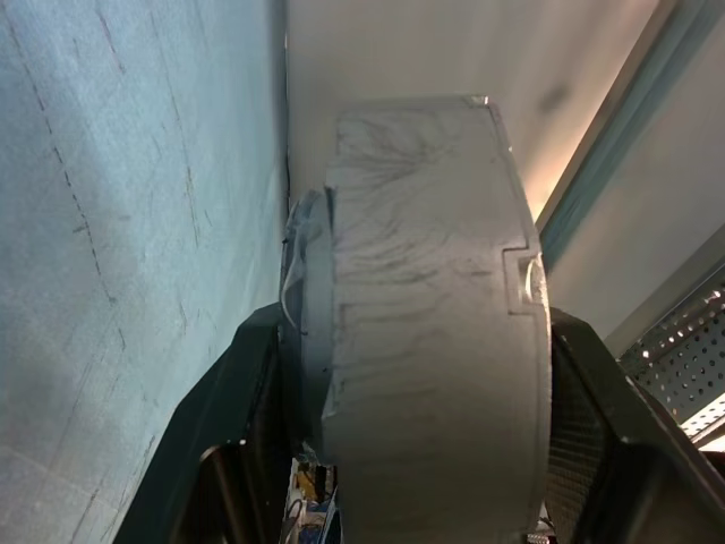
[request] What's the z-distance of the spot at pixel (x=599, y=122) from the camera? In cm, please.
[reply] Estimated at 61.7 cm.
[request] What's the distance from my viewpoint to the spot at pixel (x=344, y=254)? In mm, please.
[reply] 69 mm from the camera.
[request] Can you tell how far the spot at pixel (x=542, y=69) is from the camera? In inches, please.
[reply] The spot at pixel (x=542, y=69) sits about 22.5 in away.
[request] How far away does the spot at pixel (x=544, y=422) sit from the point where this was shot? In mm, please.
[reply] About 65 mm from the camera.
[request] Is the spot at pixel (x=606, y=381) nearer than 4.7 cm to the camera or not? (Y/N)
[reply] N
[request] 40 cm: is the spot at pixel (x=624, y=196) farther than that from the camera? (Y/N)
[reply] Y
